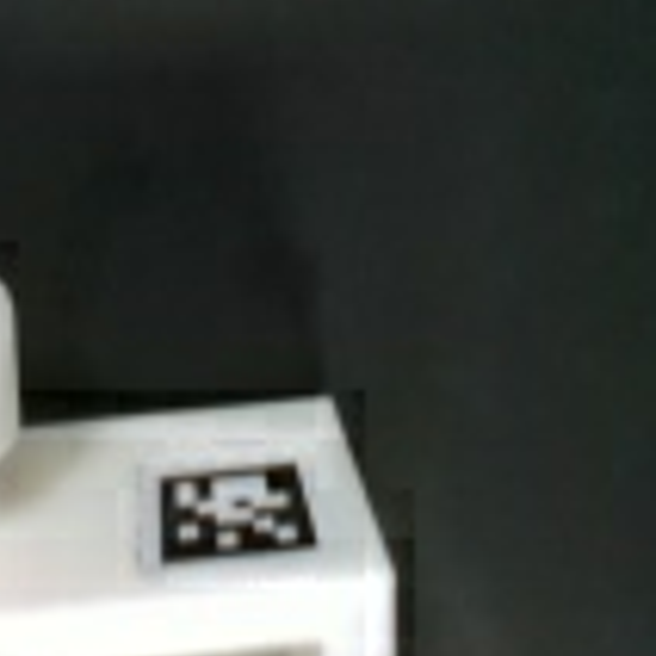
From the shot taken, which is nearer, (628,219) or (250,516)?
(250,516)

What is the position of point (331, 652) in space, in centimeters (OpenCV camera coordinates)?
(0.0, 2.2, 11.9)

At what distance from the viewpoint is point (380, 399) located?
162 millimetres

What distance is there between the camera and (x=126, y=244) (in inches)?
5.95

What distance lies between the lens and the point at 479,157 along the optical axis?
0.16 meters

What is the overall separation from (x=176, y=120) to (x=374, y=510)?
0.05 m

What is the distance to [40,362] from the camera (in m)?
0.15

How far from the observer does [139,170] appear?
5.90 inches

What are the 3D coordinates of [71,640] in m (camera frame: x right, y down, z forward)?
(-0.030, 0.021, 0.113)

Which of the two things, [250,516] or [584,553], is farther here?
[584,553]

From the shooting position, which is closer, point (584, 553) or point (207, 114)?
point (207, 114)

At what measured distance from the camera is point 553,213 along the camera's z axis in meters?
0.16

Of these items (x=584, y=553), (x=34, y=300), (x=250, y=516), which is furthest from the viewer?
(x=584, y=553)

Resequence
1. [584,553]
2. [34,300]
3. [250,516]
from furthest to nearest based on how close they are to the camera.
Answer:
[584,553] > [34,300] > [250,516]

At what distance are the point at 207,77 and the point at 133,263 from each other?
0.02m

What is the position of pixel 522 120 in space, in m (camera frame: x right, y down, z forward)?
(0.031, -0.019, 0.159)

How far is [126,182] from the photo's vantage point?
0.491 feet

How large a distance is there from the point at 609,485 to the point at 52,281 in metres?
0.10

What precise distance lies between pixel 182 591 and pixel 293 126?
0.05 m

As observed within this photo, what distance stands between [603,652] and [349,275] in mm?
60

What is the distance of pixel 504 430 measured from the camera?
16.7 centimetres

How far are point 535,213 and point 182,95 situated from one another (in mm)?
58

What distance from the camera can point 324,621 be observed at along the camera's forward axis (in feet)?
0.39
